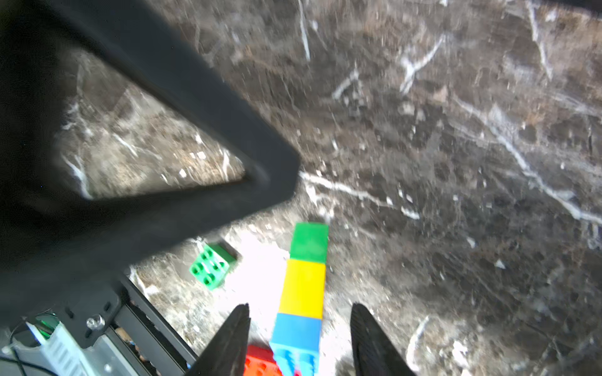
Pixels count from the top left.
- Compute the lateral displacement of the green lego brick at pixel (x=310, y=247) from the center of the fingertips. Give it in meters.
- From here, 0.009 m to the right.
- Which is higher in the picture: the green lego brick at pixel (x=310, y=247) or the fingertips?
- In the picture, the green lego brick at pixel (x=310, y=247) appears higher than the fingertips.
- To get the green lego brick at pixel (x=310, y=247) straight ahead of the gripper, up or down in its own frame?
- Go down.
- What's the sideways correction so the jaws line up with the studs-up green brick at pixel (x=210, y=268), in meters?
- 0.091 m to the left, more or less.
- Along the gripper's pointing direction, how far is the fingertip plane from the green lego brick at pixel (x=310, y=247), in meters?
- 0.081 m in the pointing direction.
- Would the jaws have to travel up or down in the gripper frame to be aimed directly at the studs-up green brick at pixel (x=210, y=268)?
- Move the gripper down.
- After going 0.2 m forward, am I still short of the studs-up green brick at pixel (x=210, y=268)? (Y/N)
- N
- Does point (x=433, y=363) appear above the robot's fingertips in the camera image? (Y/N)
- N.
